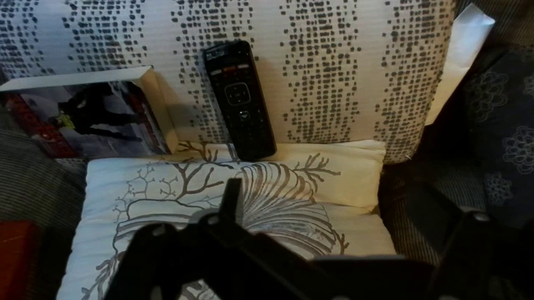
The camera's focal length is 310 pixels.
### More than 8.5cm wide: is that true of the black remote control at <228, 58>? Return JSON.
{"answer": false}

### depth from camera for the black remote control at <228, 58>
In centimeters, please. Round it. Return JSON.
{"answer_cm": 32}

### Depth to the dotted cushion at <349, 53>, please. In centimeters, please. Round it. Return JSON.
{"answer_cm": 36}

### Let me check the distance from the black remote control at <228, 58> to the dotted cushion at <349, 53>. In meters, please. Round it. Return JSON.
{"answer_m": 0.14}

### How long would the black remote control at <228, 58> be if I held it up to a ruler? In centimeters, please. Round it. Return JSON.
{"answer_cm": 15}

